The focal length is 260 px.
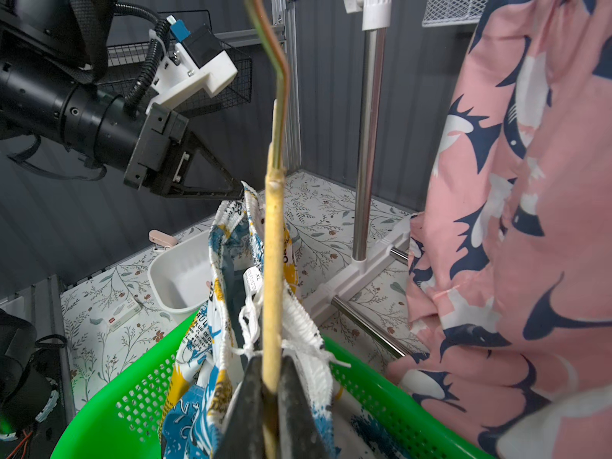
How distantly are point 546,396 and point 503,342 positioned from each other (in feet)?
0.110

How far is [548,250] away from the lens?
0.166 metres

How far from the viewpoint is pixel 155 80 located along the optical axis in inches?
8.23

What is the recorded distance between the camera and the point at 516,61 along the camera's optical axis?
294 millimetres

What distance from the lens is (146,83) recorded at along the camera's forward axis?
0.636ft

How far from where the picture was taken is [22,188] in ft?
1.409

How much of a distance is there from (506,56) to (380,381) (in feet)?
1.107

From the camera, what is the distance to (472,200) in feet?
1.089

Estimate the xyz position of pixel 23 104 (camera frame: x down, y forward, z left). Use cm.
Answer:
(-8.2, 15.5, 19.9)

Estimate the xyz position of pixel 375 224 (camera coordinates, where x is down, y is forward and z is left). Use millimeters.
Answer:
(-12, 629, -157)

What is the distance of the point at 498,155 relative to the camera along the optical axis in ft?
0.942

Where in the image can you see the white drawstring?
[248, 318]

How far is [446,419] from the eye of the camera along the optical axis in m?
0.209

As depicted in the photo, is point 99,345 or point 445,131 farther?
point 99,345

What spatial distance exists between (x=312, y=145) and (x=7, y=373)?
794mm

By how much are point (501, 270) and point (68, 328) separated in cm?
62.1

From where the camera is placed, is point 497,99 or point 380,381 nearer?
point 380,381

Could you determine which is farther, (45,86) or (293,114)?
(293,114)
